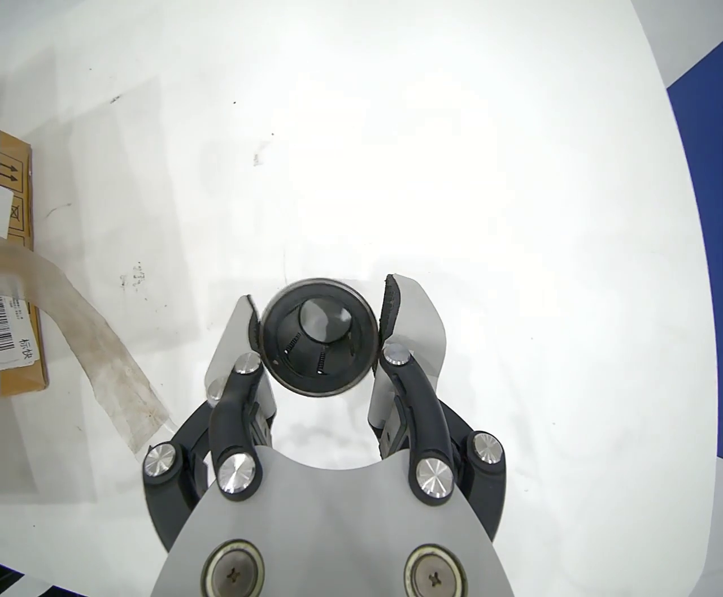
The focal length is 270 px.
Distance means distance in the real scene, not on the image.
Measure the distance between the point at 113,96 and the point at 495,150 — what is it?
329 millimetres

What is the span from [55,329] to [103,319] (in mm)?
52

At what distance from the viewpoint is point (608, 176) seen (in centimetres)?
17.4

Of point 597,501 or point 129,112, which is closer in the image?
point 597,501

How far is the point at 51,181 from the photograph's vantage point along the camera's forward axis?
0.759ft

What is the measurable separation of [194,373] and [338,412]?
10.9cm

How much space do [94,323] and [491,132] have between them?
1.109 ft

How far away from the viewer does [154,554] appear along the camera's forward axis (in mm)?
192

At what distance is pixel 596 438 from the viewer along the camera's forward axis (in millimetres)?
164

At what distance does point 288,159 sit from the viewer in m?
0.204

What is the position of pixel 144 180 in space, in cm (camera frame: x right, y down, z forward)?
(-16.6, -9.2, 21.8)

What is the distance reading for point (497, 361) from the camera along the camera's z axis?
0.176 m

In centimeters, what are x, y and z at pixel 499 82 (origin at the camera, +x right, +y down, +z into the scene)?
(11.4, -15.6, 18.7)

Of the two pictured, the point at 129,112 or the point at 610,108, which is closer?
the point at 610,108

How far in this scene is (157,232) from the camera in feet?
0.698

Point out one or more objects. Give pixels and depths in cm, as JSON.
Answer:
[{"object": "tape strip", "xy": [85, 333], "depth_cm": 21.4}]

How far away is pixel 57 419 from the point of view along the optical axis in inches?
8.37

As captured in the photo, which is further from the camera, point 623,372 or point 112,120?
point 112,120
